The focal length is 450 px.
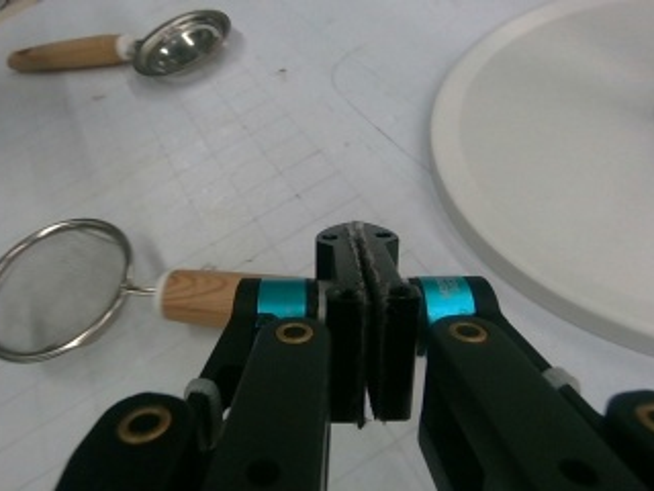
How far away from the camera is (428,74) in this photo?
251mm

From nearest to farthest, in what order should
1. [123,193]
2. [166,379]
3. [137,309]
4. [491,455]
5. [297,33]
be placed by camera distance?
[491,455] < [166,379] < [137,309] < [123,193] < [297,33]

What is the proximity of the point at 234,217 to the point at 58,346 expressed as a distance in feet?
0.308

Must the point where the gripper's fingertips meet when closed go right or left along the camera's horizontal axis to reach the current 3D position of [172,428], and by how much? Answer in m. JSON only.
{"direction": "left", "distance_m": 0.021}

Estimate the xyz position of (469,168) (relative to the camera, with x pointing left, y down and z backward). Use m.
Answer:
(-0.061, -0.033, -0.194)

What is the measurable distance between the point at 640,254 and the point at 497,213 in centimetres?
4.9

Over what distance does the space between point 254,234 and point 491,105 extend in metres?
0.127

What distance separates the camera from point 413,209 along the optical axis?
0.201 m

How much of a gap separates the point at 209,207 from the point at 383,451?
14.1 centimetres

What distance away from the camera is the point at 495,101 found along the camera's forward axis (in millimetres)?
214

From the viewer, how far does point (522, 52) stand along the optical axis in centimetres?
23.0

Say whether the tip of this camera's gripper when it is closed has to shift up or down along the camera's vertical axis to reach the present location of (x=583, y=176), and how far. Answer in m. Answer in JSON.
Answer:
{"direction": "up", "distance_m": 0.034}

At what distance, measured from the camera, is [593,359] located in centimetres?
15.2

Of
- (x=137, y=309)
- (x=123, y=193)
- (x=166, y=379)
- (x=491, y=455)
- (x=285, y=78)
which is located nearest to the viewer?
(x=491, y=455)

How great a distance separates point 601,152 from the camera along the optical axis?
7.28 inches

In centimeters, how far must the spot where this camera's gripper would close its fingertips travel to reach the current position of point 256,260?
9.5

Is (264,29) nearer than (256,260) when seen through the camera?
No

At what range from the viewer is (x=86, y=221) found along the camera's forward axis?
0.205 meters

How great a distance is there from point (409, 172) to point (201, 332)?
11.9 cm

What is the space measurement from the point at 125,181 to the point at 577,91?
236 millimetres

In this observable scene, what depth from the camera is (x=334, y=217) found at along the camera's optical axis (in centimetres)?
20.7

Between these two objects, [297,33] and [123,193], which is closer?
[123,193]

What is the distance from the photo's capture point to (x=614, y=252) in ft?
0.526

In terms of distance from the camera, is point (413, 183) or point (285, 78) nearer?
point (413, 183)

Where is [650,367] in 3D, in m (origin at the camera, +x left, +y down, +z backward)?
(-0.104, 0.039, -0.148)

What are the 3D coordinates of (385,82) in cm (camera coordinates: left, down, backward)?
(-3.3, -9.3, -25.4)

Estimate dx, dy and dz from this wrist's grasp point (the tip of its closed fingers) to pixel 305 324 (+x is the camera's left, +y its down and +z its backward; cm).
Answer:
(0.7, 0.6, 4.3)
